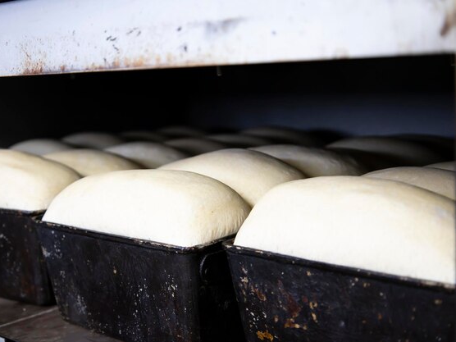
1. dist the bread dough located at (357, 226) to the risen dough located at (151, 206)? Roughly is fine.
23 centimeters
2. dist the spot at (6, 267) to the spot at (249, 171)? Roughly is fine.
31 centimeters
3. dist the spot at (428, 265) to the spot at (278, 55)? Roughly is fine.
21 centimeters
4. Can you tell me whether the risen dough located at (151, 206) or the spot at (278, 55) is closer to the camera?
the spot at (278, 55)
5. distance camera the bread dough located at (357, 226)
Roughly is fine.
80 centimeters
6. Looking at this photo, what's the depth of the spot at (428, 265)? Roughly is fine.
75 centimeters
